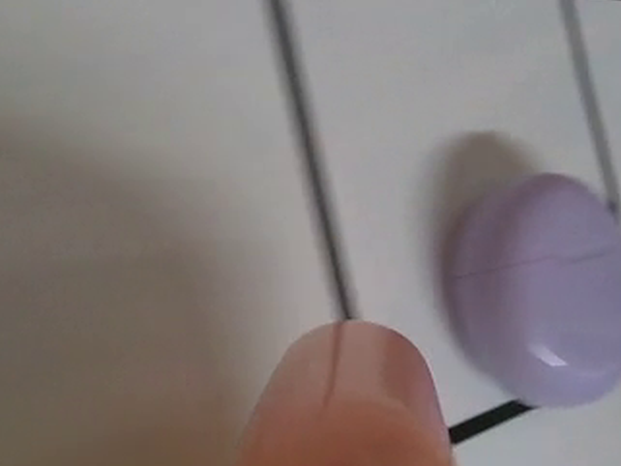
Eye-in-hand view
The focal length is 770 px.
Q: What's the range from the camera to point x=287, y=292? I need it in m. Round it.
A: 0.13 m
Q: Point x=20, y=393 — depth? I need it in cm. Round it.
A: 10 cm
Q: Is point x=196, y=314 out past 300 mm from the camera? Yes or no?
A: No
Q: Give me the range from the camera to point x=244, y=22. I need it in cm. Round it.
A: 14 cm
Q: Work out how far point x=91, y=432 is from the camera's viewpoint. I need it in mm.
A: 107 mm
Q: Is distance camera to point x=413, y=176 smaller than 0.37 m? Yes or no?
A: Yes
